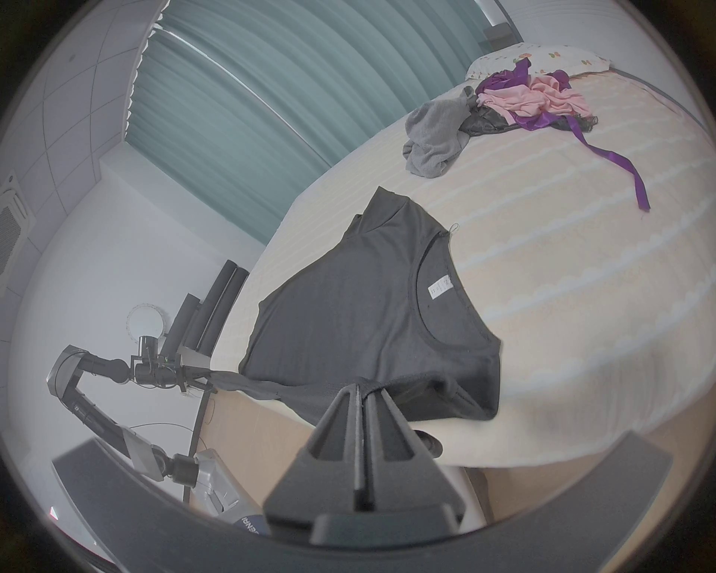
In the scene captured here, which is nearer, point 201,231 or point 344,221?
point 344,221

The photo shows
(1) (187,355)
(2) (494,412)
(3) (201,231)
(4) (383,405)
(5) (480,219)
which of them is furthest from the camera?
(3) (201,231)

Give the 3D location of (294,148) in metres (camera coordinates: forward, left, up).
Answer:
(1.507, 0.584, 1.278)

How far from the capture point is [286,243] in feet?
2.884

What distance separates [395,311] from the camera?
0.258m

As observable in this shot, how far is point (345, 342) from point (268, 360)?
0.244 meters

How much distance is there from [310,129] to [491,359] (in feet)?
6.306

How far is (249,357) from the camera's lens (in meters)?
0.492

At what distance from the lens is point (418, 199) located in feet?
1.193

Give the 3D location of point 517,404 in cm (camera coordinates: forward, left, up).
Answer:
(12.0, -13.6, -10.0)

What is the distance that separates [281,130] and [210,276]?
1.828 m

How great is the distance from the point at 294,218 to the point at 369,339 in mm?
1065

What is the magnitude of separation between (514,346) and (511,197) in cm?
21.5

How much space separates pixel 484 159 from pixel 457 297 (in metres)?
0.302

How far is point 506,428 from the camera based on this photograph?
0.380 feet

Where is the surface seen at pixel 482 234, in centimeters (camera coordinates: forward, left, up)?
(23.0, -16.9, 7.0)

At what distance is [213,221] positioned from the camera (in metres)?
2.018

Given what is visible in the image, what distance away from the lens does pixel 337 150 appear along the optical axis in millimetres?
1487

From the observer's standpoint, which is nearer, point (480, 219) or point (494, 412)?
point (494, 412)

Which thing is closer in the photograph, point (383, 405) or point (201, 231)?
point (383, 405)

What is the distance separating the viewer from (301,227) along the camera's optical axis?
858mm

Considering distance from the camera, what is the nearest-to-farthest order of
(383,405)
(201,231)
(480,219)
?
(383,405), (480,219), (201,231)

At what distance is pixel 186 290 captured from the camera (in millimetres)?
1792
